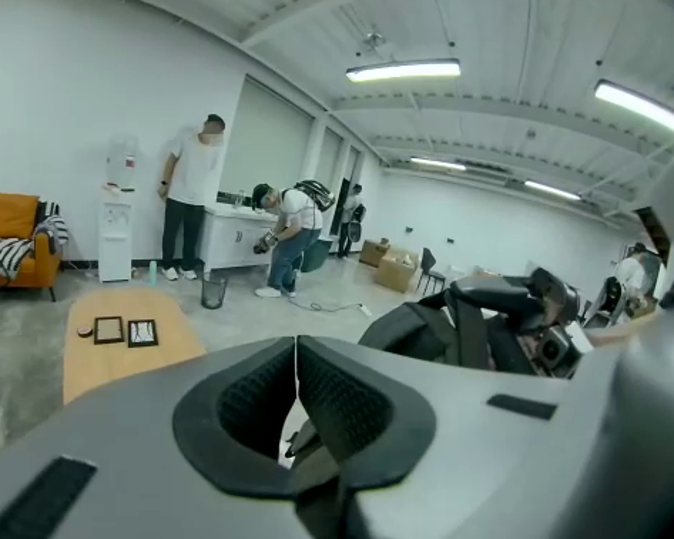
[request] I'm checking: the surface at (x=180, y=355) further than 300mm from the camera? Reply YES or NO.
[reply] YES
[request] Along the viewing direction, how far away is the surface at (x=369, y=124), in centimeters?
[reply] 351.4cm
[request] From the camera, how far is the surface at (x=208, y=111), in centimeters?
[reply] 158.2cm
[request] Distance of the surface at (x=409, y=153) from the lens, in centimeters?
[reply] 426.3cm
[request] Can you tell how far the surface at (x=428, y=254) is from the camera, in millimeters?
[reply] 3593mm
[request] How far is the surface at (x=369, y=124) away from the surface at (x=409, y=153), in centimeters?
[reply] 123.1cm
